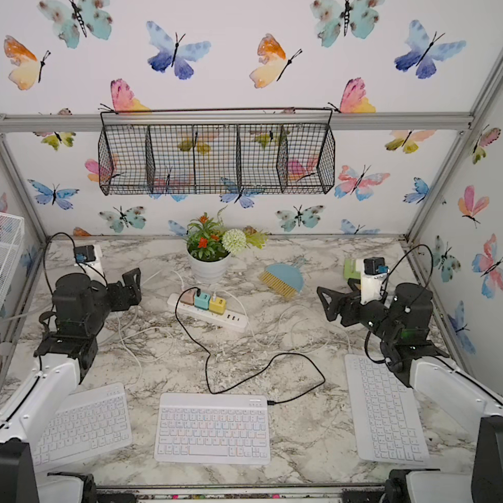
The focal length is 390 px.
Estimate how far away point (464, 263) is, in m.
1.03
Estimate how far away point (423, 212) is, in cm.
117.3
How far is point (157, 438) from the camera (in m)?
0.84
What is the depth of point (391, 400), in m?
0.90
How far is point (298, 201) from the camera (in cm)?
118.5
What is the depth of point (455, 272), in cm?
106.6
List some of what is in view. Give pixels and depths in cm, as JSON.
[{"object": "teal USB charger", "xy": [202, 301], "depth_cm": 100.2}, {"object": "yellow USB charger", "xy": [218, 305], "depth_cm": 99.3}, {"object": "black charging cable", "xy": [322, 374], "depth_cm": 94.1}, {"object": "potted artificial plant", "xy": [210, 247], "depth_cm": 100.6}]
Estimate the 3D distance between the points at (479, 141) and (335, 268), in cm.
47.2
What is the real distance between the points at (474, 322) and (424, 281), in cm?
20.2
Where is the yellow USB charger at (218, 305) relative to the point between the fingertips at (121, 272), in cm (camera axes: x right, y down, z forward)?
21.4, 8.4, 14.3
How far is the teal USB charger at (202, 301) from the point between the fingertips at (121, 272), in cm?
24.2
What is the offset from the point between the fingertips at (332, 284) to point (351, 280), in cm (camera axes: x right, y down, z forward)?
4.4, -0.8, 0.8
